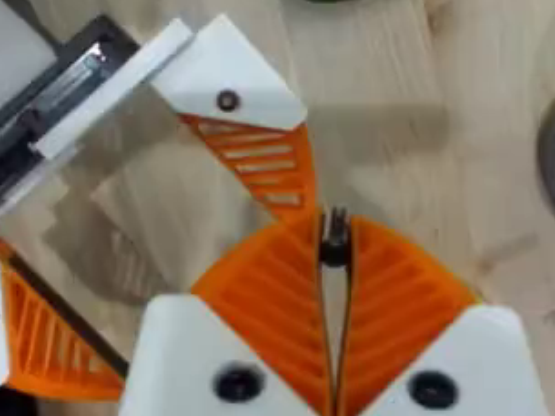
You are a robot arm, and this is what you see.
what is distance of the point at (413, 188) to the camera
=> 44.6 cm.
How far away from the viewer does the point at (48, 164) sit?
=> 27.4 cm.
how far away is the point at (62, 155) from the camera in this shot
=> 26.1 cm.
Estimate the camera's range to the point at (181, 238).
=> 44.8 cm.
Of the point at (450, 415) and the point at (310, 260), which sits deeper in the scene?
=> The point at (310, 260).
